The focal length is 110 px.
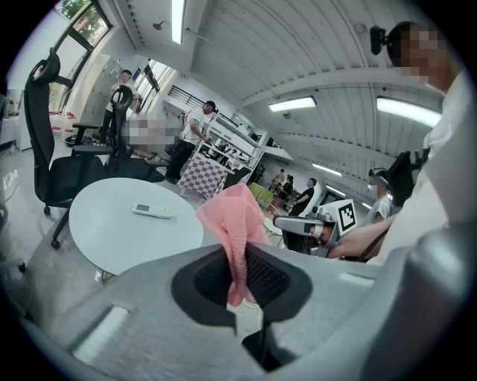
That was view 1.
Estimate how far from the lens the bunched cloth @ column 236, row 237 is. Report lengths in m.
0.10 m.
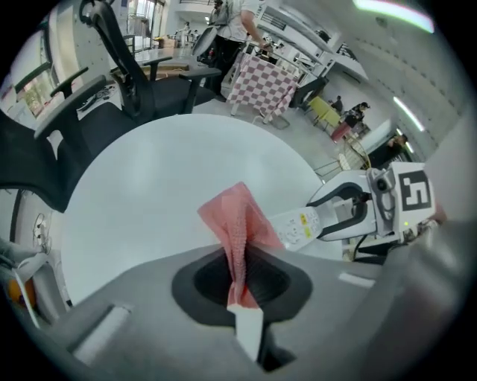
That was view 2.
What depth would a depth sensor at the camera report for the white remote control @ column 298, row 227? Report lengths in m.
0.14 m.
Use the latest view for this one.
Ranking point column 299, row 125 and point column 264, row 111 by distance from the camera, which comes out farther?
Point column 299, row 125.
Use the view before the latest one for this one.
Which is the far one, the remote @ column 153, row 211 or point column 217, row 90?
Point column 217, row 90.
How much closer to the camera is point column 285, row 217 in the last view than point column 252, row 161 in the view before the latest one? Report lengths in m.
3.88 m.
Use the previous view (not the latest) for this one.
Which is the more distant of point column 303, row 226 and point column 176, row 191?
Point column 176, row 191.
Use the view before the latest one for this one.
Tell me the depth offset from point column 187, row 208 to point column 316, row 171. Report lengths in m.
3.75 m.
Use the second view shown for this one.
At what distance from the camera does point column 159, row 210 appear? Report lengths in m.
0.13 m.
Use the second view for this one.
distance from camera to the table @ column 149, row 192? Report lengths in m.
0.13 m.
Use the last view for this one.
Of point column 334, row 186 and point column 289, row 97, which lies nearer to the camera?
Point column 334, row 186.
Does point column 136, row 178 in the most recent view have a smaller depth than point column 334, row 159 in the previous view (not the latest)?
Yes.
